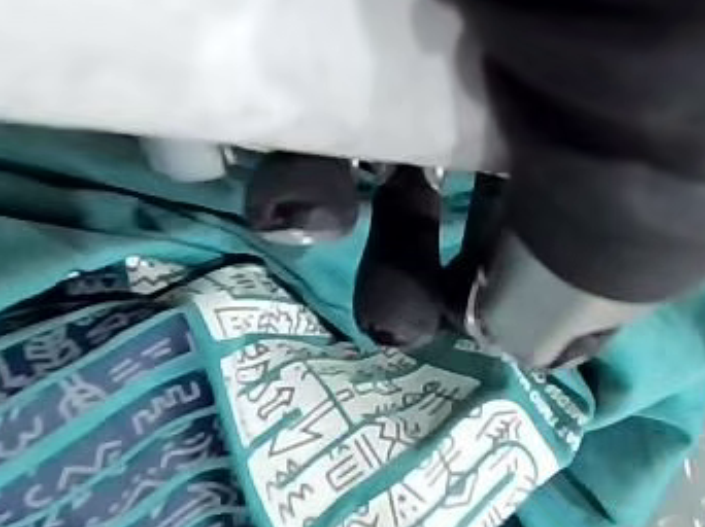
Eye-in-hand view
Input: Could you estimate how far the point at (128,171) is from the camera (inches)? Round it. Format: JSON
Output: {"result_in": 5}
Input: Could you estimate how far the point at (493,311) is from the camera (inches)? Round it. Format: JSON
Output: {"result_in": 3}
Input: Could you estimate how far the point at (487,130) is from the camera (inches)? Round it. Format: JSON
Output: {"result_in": 3}
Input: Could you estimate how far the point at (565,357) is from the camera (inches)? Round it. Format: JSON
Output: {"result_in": 3}
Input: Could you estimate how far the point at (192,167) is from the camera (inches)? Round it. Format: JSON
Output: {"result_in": 4}
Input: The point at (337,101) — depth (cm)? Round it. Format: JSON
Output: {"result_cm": 6}
